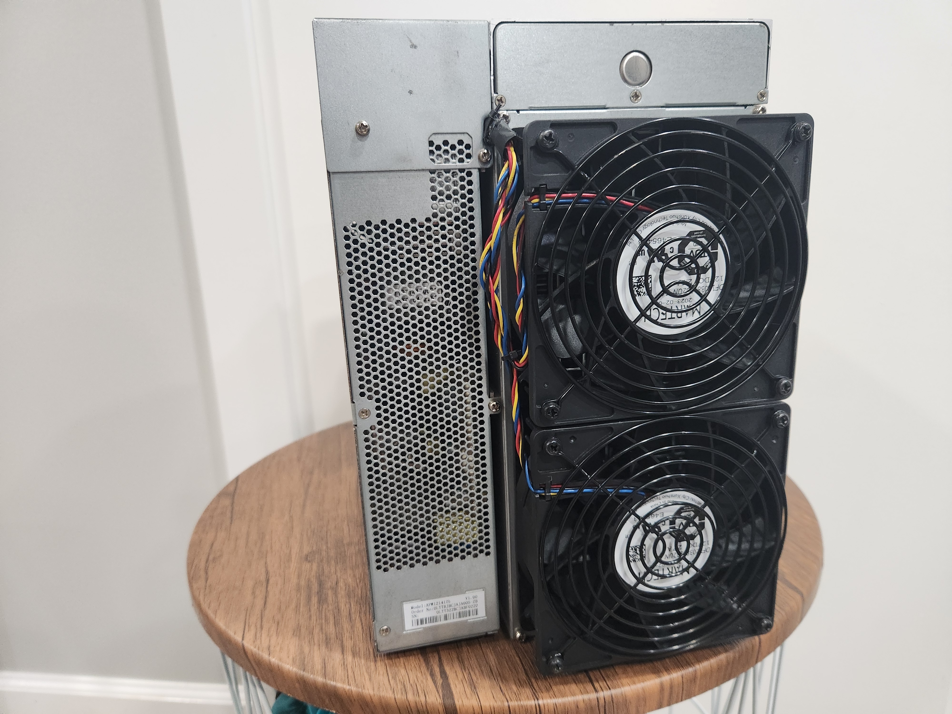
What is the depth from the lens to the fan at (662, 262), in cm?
27.1
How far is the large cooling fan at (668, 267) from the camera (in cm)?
27.1
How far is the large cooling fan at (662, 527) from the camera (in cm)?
30.1
